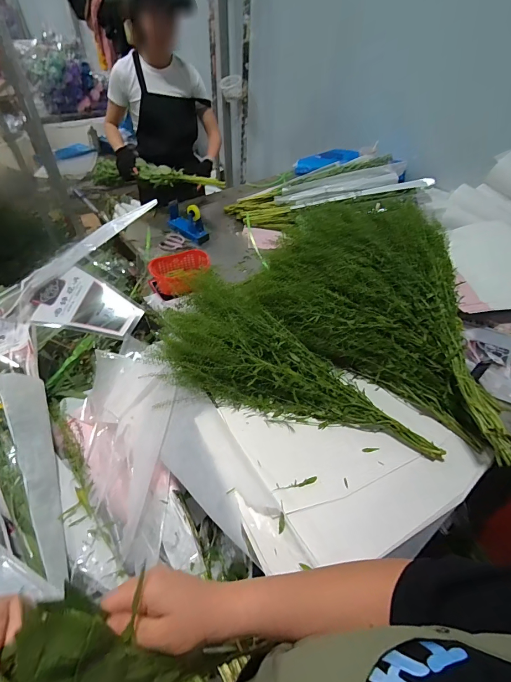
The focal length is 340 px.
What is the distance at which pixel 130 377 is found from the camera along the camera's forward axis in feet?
3.31

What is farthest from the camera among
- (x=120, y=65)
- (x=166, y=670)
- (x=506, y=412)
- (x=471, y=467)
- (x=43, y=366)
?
(x=120, y=65)

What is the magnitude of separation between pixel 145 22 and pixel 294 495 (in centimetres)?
166.9

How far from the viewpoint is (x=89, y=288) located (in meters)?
1.16

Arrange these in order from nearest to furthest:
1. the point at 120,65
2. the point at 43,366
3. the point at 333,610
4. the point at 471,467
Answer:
the point at 333,610 < the point at 471,467 < the point at 43,366 < the point at 120,65

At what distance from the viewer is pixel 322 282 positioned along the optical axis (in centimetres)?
94.9

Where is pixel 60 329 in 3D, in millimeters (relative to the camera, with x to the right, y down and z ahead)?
(-642, -39, 1131)

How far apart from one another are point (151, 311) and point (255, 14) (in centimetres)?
224.5

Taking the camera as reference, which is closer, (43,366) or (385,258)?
(385,258)

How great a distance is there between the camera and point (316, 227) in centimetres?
102.7

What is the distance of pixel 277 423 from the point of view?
0.83 metres

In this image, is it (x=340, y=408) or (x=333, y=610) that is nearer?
(x=333, y=610)

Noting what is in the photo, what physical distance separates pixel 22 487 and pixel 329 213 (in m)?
1.07

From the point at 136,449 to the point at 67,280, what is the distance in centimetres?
67.8

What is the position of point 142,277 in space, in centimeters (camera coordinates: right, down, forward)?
(-39.6, -22.5, 120.7)

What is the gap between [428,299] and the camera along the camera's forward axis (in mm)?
869

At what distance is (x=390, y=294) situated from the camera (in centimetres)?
88.8

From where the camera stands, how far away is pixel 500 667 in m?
0.21

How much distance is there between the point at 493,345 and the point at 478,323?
8.5cm

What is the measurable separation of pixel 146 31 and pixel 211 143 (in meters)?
0.44

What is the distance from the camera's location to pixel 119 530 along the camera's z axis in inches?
32.46

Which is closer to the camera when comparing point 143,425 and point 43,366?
point 143,425

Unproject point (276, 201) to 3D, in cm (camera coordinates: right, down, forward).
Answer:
(9.4, -61.4, 151.0)
